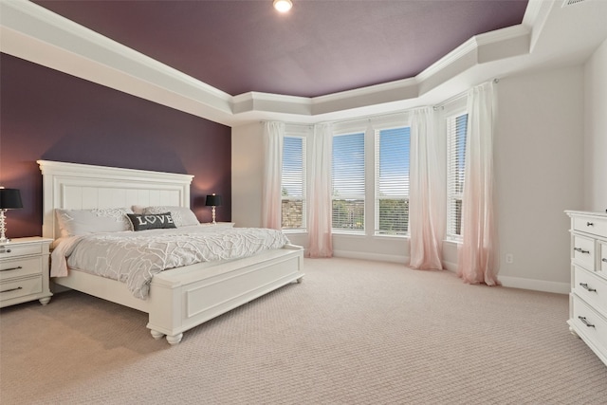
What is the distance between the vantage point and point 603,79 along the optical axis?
109 inches

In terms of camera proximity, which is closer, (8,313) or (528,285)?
(8,313)

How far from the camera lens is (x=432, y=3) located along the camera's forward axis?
2.63 meters

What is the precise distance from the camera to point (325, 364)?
188 cm

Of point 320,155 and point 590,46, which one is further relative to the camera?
point 320,155

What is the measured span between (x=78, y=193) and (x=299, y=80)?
332 cm

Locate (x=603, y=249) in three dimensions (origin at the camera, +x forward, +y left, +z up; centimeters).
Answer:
(185, -195, -31)

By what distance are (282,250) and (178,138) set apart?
2794 millimetres

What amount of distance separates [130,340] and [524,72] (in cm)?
494

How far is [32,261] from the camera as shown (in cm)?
288

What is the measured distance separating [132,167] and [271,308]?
3013 millimetres

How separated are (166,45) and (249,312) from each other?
10.3 ft

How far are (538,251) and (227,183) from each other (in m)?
5.06

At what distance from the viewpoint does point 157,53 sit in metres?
3.50

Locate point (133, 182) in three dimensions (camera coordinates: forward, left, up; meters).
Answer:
(4.11, 2.45, 0.29)

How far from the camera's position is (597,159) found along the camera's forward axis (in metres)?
2.91

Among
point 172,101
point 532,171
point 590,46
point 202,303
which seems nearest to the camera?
point 202,303

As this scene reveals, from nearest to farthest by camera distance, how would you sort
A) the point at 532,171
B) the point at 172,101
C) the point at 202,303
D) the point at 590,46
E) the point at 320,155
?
the point at 202,303 → the point at 590,46 → the point at 532,171 → the point at 172,101 → the point at 320,155

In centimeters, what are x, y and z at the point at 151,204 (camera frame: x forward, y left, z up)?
(434, 232, -3)

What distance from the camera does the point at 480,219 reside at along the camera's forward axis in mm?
3713

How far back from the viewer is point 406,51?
349 centimetres

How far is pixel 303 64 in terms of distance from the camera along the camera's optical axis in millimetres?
3824
